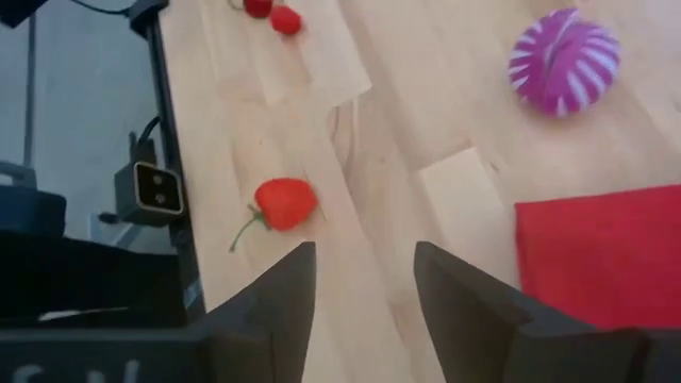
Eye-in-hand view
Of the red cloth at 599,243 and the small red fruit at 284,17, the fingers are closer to the red cloth.
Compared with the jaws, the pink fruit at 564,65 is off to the right.
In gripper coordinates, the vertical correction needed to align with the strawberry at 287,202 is 0.037 m down.
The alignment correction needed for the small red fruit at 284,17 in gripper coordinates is 0.058 m left and 0.096 m up.
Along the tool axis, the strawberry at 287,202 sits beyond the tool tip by 0.135 m.
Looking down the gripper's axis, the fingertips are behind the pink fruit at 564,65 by 0.100 m.
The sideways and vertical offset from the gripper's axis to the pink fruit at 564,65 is 0.111 m right and 0.056 m up.
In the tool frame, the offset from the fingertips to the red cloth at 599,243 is 0.123 m right, 0.029 m down and 0.059 m forward.
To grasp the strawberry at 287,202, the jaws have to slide left.
